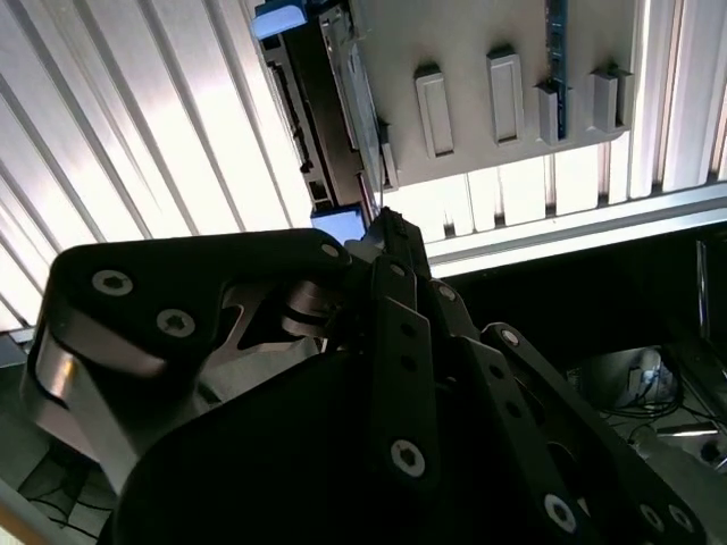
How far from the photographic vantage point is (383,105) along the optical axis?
29.8cm

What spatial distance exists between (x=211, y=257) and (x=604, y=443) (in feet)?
0.29

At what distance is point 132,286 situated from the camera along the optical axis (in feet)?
0.25

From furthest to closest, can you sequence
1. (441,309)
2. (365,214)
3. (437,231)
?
(437,231)
(365,214)
(441,309)

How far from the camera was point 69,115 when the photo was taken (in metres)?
0.31

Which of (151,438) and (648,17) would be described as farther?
(648,17)

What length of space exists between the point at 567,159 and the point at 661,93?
7.0cm

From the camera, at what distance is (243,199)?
1.133 feet

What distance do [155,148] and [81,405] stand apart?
0.29 meters

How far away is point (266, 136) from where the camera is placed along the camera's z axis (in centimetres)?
31.9

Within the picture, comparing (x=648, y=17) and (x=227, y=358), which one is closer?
(x=227, y=358)

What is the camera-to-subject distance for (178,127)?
31.5 centimetres

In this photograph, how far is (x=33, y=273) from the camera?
38.4 cm

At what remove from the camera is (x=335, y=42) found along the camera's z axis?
0.16 meters

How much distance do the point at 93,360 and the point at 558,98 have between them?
28.8cm

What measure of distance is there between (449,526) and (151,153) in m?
0.33

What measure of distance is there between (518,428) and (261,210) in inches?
11.86

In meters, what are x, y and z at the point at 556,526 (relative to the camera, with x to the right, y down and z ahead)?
(0.027, 0.036, 0.062)

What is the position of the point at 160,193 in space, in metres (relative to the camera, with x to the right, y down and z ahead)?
(-0.154, -0.058, 0.342)

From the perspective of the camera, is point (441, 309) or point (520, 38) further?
point (520, 38)

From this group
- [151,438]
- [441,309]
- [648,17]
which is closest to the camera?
[151,438]

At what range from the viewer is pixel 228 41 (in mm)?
286

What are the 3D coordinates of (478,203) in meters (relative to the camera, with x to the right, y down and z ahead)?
(0.089, -0.051, 0.345)
